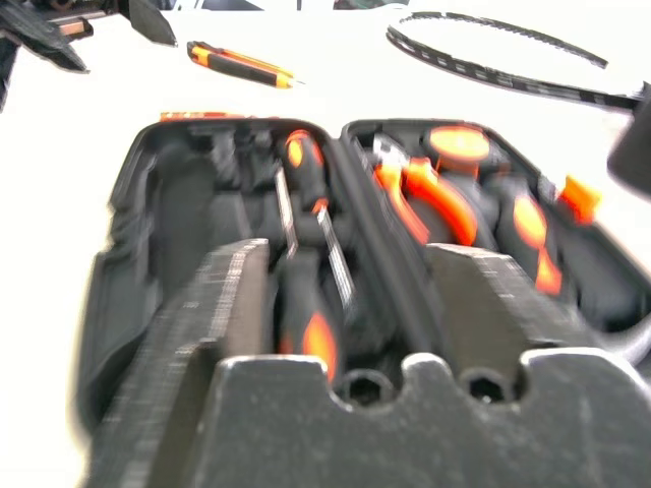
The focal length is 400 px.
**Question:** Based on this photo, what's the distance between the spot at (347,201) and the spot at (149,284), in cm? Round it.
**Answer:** 12 centimetres

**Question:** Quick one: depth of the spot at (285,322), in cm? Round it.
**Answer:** 18 centimetres

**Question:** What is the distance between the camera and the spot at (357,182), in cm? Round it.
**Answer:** 26 centimetres

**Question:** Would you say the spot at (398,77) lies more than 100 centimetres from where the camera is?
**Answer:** no

